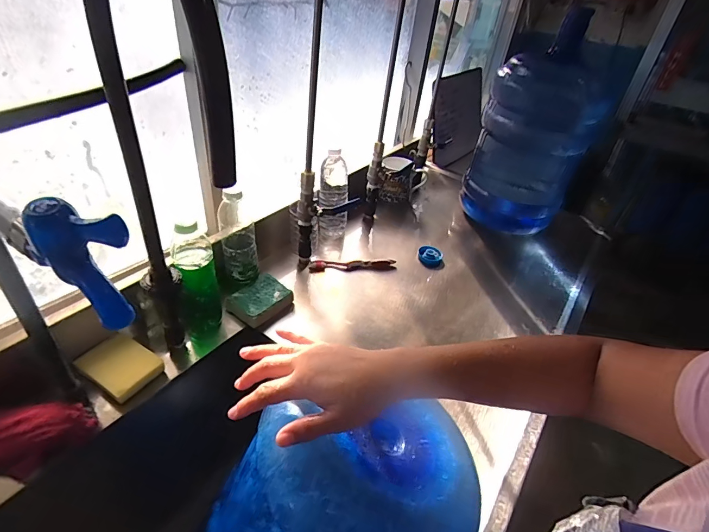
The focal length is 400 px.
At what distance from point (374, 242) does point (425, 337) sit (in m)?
0.396

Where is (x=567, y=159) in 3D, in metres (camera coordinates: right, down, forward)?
(0.473, -0.236, 0.877)

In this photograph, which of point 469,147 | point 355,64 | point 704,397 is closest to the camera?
point 704,397

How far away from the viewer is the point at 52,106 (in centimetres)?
51.2

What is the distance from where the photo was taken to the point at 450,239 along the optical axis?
97.6 cm

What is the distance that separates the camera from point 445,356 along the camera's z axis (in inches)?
15.02

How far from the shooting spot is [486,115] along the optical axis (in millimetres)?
957

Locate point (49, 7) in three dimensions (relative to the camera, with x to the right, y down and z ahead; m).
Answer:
(-0.382, -0.324, 0.495)

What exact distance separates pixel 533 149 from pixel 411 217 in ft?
1.176

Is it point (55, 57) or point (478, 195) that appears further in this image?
point (478, 195)

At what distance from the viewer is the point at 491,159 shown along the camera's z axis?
103.9 cm

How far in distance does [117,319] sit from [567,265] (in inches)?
45.36

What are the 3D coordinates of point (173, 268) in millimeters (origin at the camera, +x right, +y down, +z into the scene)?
(-267, 4, 582)

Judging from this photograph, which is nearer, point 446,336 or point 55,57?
point 55,57

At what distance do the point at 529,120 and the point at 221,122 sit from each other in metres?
0.757

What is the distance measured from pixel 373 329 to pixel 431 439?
28.1 cm

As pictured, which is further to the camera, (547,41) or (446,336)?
(547,41)

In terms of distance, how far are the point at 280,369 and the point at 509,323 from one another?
54.9cm

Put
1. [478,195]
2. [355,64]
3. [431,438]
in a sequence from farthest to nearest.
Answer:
1. [478,195]
2. [355,64]
3. [431,438]

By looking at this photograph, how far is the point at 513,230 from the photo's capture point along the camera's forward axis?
3.343 feet

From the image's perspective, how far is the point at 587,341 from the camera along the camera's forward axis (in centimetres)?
39.0

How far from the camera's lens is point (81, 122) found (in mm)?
576

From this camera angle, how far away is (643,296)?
1887 millimetres
